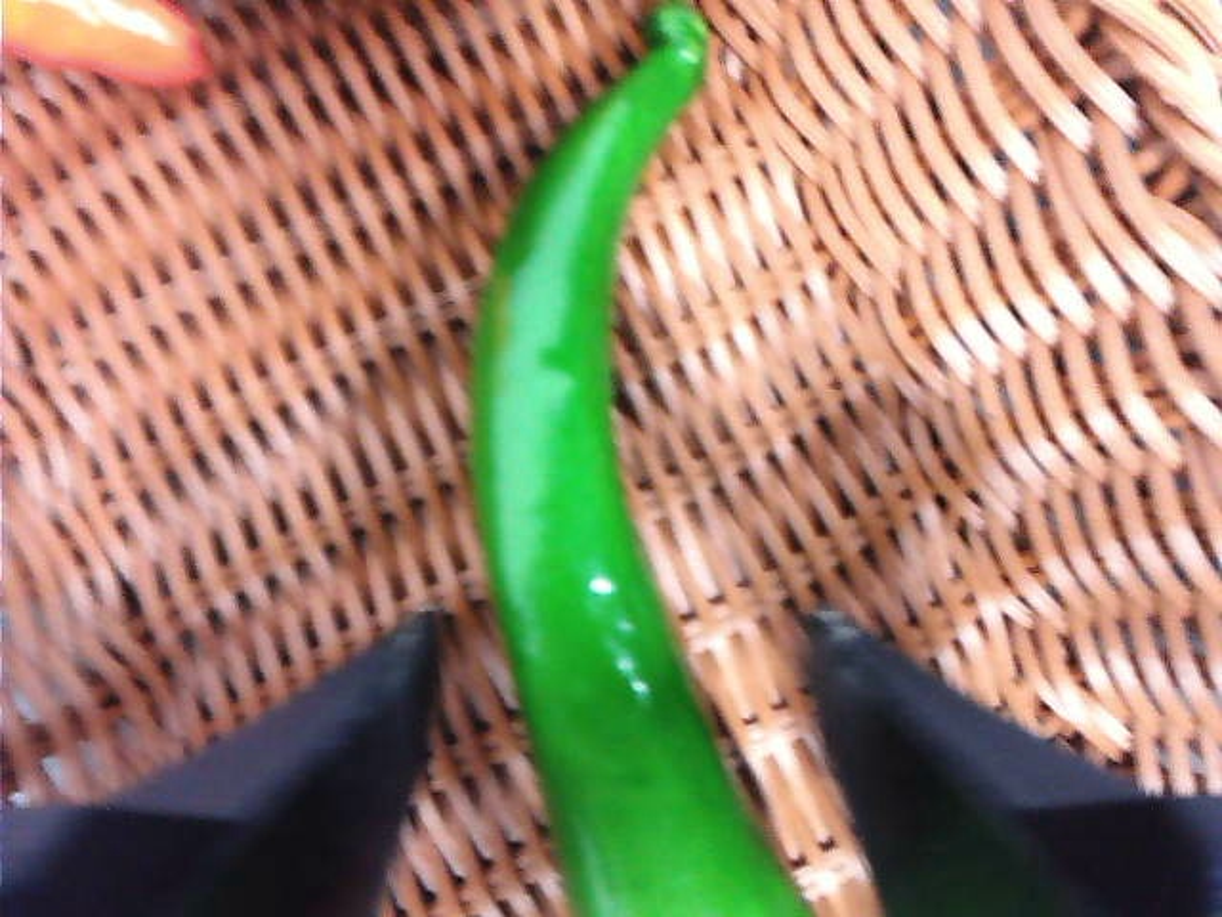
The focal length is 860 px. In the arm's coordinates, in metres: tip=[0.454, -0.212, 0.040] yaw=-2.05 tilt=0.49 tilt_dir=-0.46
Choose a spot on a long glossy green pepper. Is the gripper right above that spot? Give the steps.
Long glossy green pepper: pixel (573, 572)
Spot straight below the gripper: (625, 635)
Offset right in the image: about -0.006 m
Offset up in the image: about 0.010 m
Image right, in the arm's axes = (cos(yaw), sin(yaw)) = (cos(-2.05), sin(-2.05)) = (-0.461, -0.887)
Image up, in the arm's axes = (-sin(yaw), cos(yaw)) = (0.887, -0.461)
Move = offset right * image right + offset up * image up = -0.006 * (-0.461, -0.887) + 0.010 * (0.887, -0.461) = (0.012, 0.001) m
Goal = tip + move = (0.454, -0.212) + (0.012, 0.001) = (0.466, -0.211) m
Distance to move = sqrt(0.012^2 + 0.001^2) = 0.012 m
Lined up (within 0.02 m)? 0.012 < 0.02, so yes
